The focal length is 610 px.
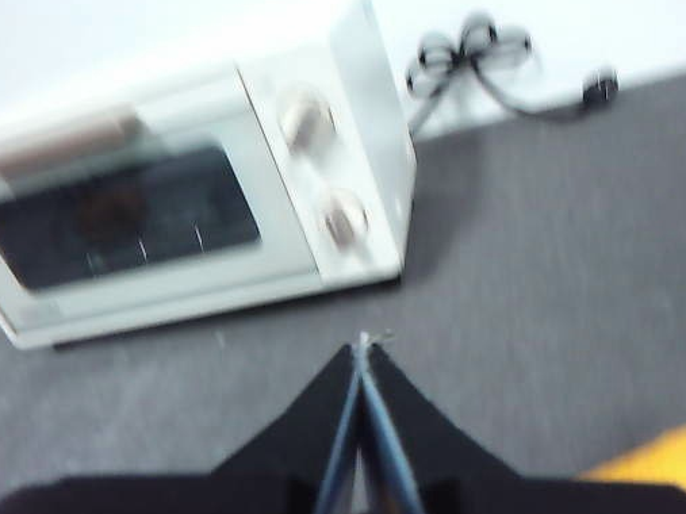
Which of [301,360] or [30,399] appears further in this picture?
[30,399]

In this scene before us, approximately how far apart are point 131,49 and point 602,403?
2.351 ft

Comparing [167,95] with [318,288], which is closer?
[167,95]

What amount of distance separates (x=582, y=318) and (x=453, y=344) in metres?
0.09

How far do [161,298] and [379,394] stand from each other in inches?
17.34

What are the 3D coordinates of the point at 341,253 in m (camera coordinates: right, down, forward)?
(-0.001, -0.003, 0.460)

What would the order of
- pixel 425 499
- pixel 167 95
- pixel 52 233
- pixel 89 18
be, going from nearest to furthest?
1. pixel 425 499
2. pixel 167 95
3. pixel 52 233
4. pixel 89 18

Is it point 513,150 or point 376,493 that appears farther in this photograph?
point 513,150

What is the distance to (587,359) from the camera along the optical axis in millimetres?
361

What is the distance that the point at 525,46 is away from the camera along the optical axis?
0.72m

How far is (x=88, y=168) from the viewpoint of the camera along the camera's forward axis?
1.483 ft

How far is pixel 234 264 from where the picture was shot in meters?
0.48

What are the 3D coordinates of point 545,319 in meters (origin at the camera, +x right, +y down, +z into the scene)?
(0.135, 0.042, 0.403)

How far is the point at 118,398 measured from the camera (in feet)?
1.58

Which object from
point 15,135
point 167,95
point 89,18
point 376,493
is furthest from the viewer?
point 89,18

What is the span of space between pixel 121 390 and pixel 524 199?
381 mm

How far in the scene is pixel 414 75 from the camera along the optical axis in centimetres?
73.1

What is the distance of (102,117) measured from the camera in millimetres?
427

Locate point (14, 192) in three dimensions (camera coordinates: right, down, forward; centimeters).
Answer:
(-24.9, -4.9, 47.3)

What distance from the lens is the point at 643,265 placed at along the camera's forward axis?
1.369ft

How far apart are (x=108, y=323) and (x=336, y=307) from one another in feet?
0.66

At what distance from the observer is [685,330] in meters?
0.35

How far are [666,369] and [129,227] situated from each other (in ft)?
1.26
